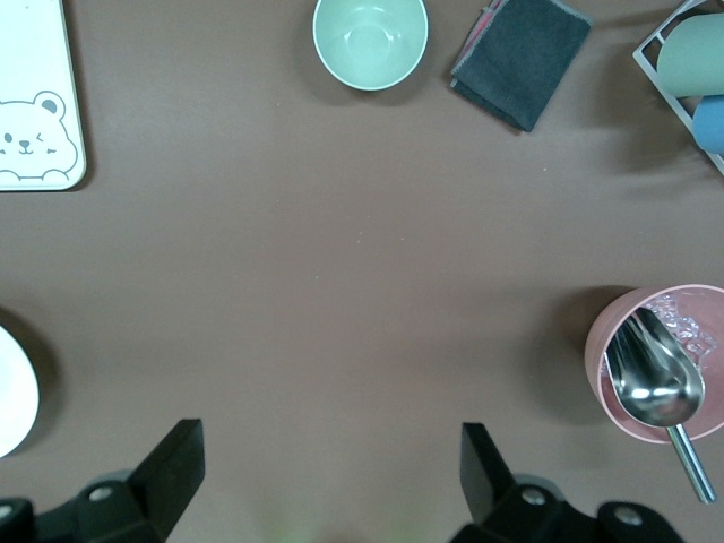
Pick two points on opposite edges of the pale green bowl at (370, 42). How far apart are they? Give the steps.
Physical span ≈ 11.6 cm
Edges: (316, 45), (424, 45)
Apparent span = 424 − 316 = 108 px
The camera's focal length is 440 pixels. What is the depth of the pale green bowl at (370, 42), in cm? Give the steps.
Distance from the camera = focal length × physical span / apparent span = 440 × 11.6 / 108 = 47.3 cm
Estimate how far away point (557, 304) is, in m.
0.576
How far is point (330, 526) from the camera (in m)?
0.634
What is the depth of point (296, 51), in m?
0.503
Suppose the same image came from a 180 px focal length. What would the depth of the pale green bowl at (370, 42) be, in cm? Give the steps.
Distance from the camera = focal length × physical span / apparent span = 180 × 11.6 / 108 = 19.3 cm
